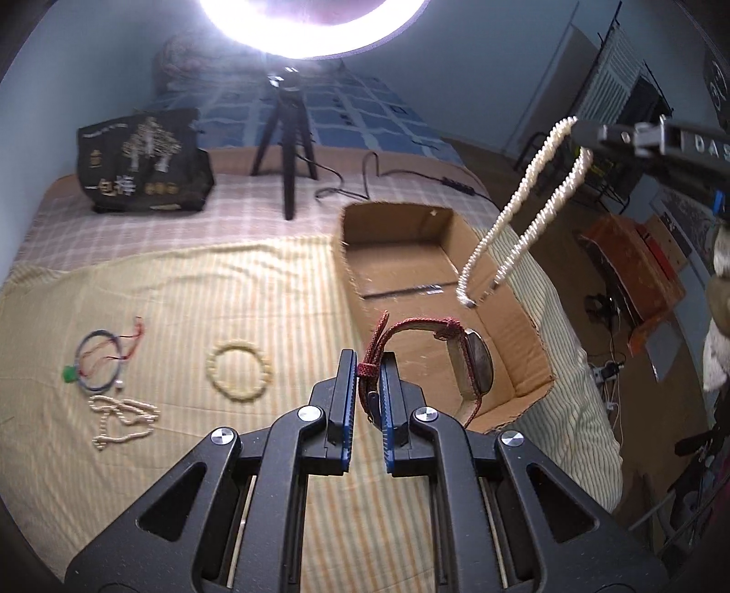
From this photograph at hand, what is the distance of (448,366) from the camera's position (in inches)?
11.03

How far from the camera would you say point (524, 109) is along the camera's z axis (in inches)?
60.20

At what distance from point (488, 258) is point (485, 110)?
1.854 m

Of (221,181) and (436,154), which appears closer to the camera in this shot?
(221,181)

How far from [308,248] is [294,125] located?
0.163 metres

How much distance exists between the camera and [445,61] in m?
1.237

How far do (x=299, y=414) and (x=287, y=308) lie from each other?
0.214 meters

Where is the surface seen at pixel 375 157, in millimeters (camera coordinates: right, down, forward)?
(21, -267, 532)

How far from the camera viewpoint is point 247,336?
0.834 feet

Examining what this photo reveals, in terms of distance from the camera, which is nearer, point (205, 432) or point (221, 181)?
point (205, 432)

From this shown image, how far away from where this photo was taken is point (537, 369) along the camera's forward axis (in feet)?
0.828

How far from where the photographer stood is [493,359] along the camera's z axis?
0.297 m

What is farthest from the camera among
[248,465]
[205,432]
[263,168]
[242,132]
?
[242,132]

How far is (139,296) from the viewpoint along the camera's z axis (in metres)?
0.240

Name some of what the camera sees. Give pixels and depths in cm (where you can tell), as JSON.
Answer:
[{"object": "cardboard box", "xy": [529, 351], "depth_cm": 26.6}, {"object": "pearl necklace", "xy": [525, 215]}, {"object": "red watch", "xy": [456, 365]}]

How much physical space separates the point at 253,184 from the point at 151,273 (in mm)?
213

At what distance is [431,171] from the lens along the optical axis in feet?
1.814

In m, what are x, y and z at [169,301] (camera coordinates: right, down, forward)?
(-0.210, 0.015, 0.250)
